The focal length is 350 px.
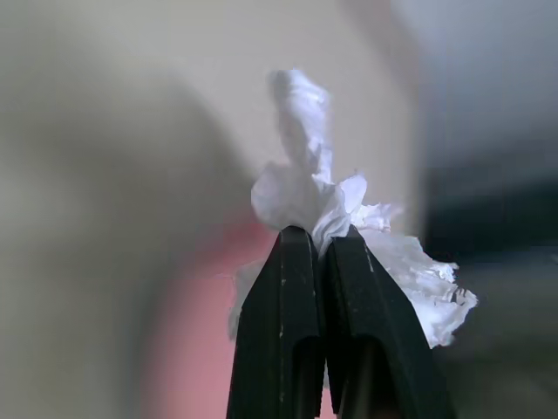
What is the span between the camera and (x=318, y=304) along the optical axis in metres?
0.064

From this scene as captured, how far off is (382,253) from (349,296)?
54 mm

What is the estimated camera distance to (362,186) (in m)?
0.109

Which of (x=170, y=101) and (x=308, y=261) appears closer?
(x=308, y=261)

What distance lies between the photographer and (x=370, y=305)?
0.202 ft

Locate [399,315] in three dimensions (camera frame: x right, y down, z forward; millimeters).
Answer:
(22, 19, 61)

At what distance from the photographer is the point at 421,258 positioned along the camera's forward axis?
119 millimetres

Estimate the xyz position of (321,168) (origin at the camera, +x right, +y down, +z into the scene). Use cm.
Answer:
(1.2, -1.1, 9.1)

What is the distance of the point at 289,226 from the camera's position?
8.7 centimetres

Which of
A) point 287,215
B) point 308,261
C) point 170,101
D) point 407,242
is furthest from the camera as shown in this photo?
point 170,101

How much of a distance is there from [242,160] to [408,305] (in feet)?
0.574

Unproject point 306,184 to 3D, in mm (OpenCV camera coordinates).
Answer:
(8, -7, 91)

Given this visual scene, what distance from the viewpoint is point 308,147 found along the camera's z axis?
9.3cm

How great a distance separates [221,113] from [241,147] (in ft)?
0.082

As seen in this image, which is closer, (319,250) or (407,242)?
(319,250)

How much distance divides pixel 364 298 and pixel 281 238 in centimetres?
2.4

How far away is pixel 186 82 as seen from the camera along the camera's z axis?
0.690 feet

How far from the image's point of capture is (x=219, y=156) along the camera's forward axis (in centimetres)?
21.3

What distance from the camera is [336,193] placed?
0.083 metres

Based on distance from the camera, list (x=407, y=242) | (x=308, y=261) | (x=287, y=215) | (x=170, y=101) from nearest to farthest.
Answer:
(x=308, y=261) → (x=287, y=215) → (x=407, y=242) → (x=170, y=101)

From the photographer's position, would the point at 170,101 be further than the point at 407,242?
Yes

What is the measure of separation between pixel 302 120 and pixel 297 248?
0.128ft
